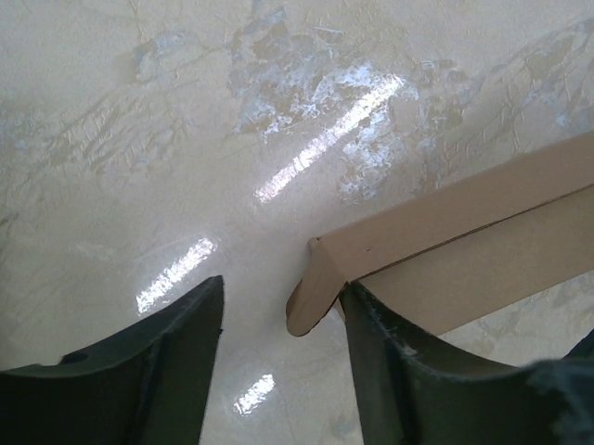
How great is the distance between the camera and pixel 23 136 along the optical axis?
0.24 meters

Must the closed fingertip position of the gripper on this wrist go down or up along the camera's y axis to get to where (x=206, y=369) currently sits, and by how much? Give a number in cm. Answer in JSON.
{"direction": "down", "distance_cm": 2.4}

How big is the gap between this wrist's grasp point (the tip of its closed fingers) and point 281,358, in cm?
11.4

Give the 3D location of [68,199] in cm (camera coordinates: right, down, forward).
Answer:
(-15.7, -1.7, 24.0)

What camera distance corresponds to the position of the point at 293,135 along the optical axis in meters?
0.24

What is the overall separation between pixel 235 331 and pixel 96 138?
159 millimetres

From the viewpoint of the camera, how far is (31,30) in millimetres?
241

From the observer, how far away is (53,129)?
0.788 feet

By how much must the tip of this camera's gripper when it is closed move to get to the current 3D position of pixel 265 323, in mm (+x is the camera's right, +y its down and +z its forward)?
(-17, 41, 94)

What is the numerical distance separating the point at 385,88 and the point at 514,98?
9.2 cm

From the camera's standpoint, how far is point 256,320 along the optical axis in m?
0.24

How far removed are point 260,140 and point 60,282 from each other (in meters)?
0.16

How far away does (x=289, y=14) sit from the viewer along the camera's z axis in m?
0.25

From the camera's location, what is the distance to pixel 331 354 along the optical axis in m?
0.24

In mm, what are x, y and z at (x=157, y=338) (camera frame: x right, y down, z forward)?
(-34, 26, 84)

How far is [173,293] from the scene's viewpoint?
0.24m

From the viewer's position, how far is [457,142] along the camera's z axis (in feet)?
0.82

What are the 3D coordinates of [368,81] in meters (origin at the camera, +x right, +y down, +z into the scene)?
(0.045, -0.099, 0.248)

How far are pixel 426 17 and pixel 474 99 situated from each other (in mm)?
67

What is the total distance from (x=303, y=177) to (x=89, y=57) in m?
0.17

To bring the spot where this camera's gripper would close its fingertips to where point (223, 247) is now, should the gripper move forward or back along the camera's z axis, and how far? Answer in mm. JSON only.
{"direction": "forward", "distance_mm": 94}

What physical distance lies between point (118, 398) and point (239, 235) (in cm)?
18.2
